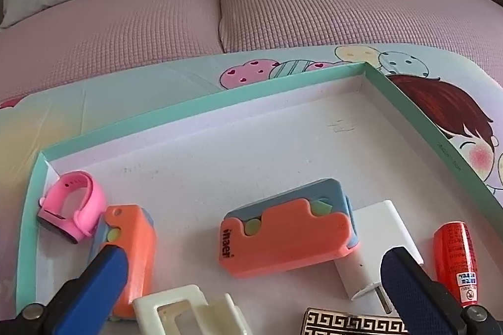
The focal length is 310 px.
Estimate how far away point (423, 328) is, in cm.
7.1
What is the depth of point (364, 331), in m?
0.121
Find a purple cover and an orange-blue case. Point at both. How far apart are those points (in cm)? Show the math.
Purple cover: at (295, 13), depth ≈ 41.5 cm
Orange-blue case: at (285, 235), depth ≈ 14.0 cm
Difference in the image plane ≈ 25.8 cm
Depth difference = 41.5 − 14.0 = 27.5 cm
Total distance = √(difference in the image plane² + depth difference²) = √(25.8² + 27.5²) = 37.7 cm
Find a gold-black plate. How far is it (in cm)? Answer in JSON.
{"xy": [355, 330], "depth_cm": 12.2}
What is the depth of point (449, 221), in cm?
16.8
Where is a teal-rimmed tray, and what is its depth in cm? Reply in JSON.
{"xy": [445, 150], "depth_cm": 18.3}
